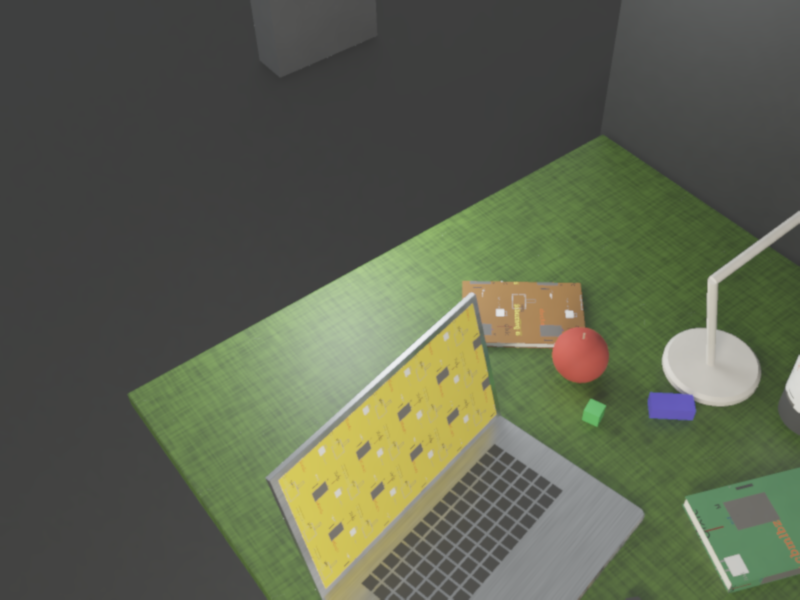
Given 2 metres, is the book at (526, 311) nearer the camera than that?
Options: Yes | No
Yes
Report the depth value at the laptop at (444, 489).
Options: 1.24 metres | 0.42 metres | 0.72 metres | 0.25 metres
1.24 metres
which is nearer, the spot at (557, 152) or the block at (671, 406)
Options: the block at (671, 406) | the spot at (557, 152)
the block at (671, 406)
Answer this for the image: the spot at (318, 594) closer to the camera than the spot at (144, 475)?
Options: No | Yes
Yes
